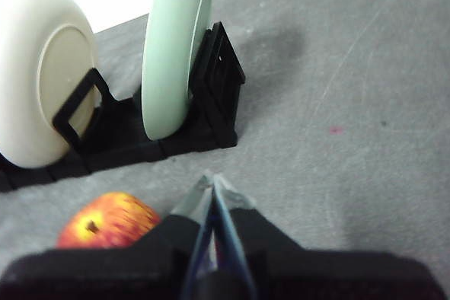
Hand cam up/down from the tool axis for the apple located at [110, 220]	down
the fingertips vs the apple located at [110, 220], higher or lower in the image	higher
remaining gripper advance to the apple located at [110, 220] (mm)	74
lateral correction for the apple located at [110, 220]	left
